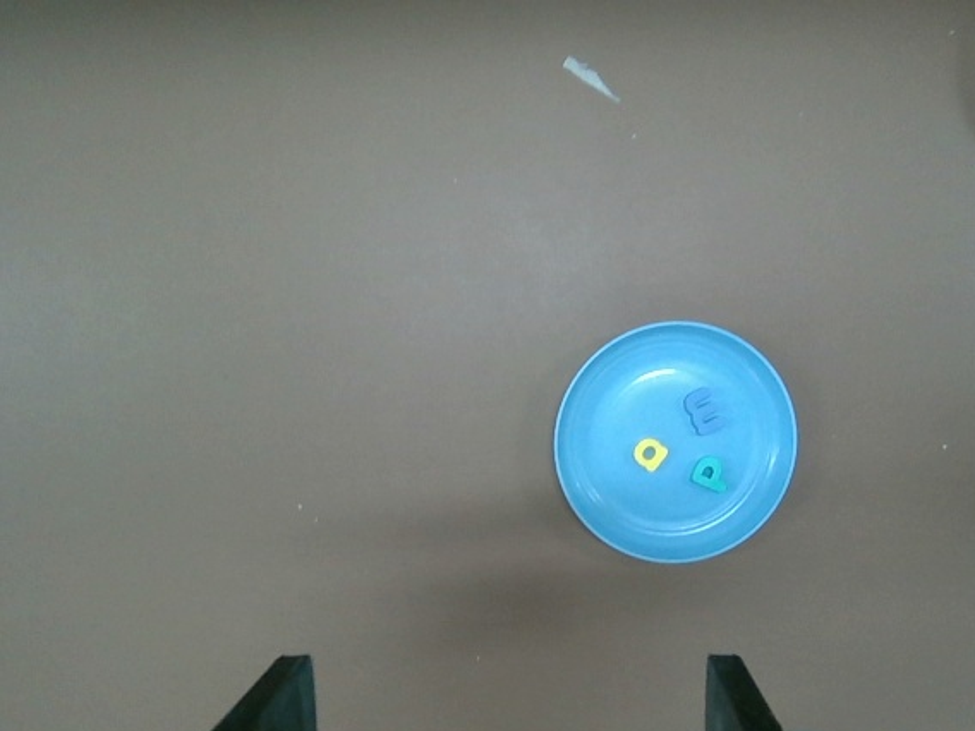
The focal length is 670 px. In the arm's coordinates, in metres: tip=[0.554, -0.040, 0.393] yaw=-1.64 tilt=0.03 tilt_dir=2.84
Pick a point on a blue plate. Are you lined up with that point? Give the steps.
Blue plate: pixel (677, 428)
Going straight down, the gripper lands at: (546, 436)
Offset right in the picture: about 0.110 m
Offset up in the picture: about 0.006 m
Picture right, in the arm's axes = (cos(yaw), sin(yaw)) = (cos(-1.64), sin(-1.64)) = (-0.069, -0.998)
Picture up, in the arm's axes = (-sin(yaw), cos(yaw)) = (0.998, -0.069)
Move = offset right * picture right + offset up * picture up = 0.110 * (-0.069, -0.998) + 0.006 * (0.998, -0.069) = (-0.002, -0.110) m
New position = tip + move = (0.554, -0.040) + (-0.002, -0.110) = (0.552, -0.150) m
Distance to move = sqrt((-0.002)^2 + (-0.110)^2) = 0.110 m
Lined up (within 0.02 m)? 0.110 >= 0.02, so no
